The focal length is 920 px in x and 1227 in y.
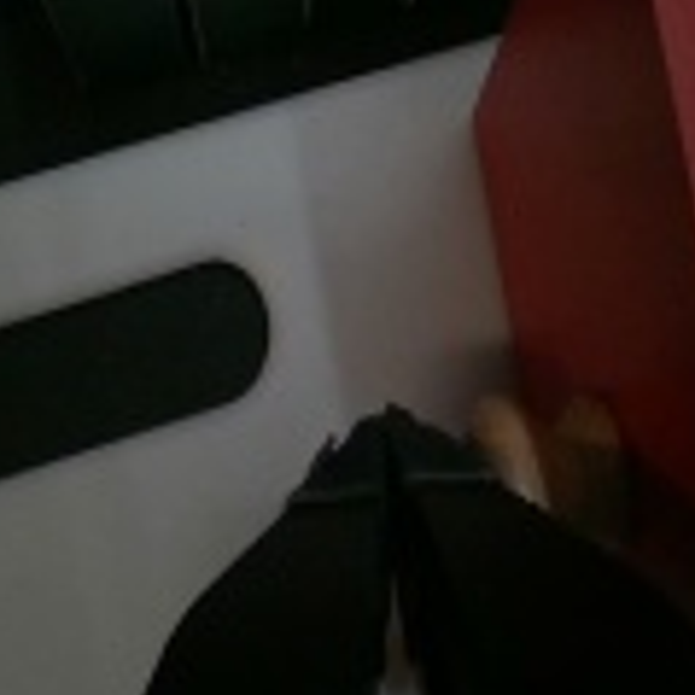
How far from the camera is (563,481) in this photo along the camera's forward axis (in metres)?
0.14

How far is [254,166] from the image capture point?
198 millimetres

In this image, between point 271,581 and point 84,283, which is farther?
point 84,283

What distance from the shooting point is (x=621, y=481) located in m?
0.14

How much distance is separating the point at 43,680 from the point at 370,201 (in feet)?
0.33

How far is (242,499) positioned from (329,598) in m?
0.10

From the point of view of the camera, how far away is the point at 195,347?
0.19 m

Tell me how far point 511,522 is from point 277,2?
11.4cm

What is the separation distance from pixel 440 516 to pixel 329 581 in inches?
0.70

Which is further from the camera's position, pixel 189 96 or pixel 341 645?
pixel 189 96

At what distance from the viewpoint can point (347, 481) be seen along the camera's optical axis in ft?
0.38

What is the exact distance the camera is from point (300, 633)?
0.279 ft

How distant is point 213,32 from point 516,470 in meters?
0.10

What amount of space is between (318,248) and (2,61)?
0.244 ft

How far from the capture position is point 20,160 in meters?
0.19

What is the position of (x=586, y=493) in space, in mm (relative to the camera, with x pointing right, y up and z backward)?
(36, -17, -139)

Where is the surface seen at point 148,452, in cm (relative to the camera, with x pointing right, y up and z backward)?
(-4.1, -1.6, -18.9)

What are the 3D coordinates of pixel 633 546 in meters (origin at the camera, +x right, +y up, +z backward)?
(0.044, -0.023, -0.139)

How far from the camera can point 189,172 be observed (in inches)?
7.75

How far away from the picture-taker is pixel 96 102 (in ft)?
0.65

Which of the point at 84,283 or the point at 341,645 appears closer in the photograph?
the point at 341,645
